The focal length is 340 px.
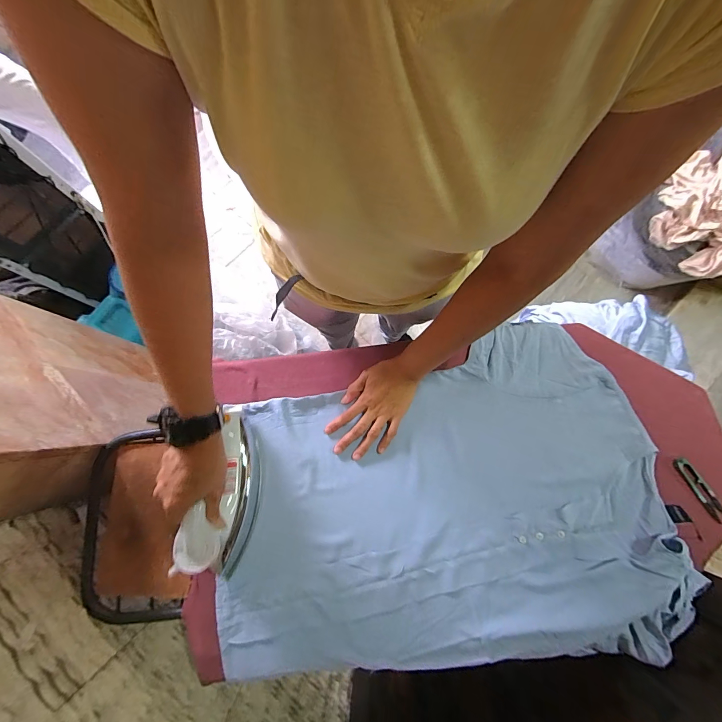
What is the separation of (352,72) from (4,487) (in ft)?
2.081

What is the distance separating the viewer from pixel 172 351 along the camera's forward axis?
33.6cm

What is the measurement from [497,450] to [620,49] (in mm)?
484

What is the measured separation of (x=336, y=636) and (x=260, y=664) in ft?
0.363

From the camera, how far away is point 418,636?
1.545 feet

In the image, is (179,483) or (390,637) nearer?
(179,483)

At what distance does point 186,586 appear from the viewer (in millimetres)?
513

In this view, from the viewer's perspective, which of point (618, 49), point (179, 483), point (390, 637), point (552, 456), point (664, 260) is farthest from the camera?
point (664, 260)

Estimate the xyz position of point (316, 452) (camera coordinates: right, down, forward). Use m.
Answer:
(-0.074, 0.151, 0.542)

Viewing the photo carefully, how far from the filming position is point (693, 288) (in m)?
1.418

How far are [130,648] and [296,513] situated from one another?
1.096 ft

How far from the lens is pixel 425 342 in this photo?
49.6cm

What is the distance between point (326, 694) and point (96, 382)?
872 millimetres

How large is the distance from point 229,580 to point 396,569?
0.245 m

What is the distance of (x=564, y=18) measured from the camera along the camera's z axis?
16.3 cm

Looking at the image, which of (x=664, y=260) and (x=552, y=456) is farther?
(x=664, y=260)

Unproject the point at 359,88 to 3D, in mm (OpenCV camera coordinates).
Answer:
(-1, -146, 184)

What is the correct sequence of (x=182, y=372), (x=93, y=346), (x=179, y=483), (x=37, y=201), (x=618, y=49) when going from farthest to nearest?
(x=37, y=201) > (x=93, y=346) > (x=179, y=483) > (x=182, y=372) > (x=618, y=49)

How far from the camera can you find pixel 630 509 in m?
0.510

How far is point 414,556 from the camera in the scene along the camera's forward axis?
494 millimetres

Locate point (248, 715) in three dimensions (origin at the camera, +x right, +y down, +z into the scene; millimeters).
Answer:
(-198, 625, 572)

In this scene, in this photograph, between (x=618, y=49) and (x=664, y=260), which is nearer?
(x=618, y=49)

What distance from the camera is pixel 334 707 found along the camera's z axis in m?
0.744
